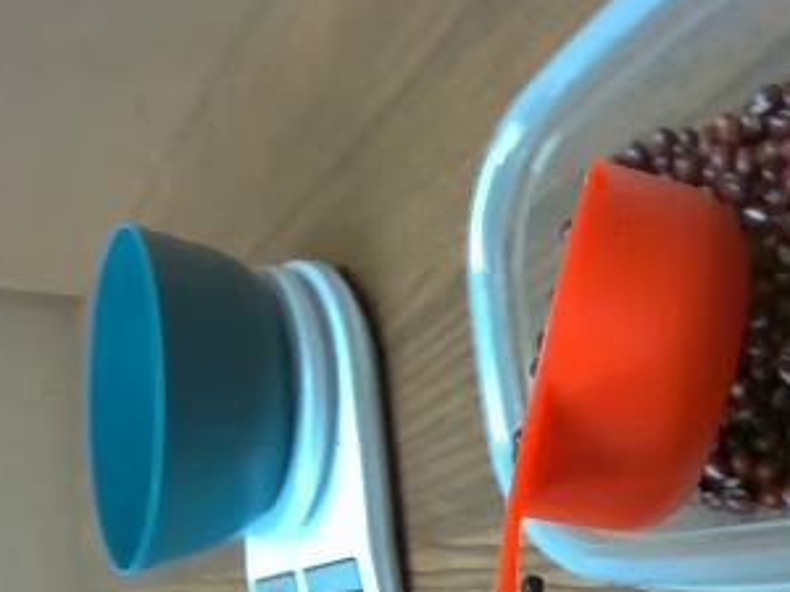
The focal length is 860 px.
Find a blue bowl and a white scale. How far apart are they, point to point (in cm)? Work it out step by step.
Blue bowl: pixel (193, 374), depth ≈ 34.9 cm
White scale: pixel (322, 559), depth ≈ 41.1 cm
Offset in the image plane ≈ 9.4 cm
Depth offset = 41.1 - 34.9 = 6.2 cm
Total distance = √(offset in the image plane² + depth offset²) = √(9.4² + 6.2²) = 11.3 cm
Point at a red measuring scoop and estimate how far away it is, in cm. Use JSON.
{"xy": [654, 274], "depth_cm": 13.0}
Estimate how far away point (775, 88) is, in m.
0.19
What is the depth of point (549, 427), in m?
0.13
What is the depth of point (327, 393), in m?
0.39
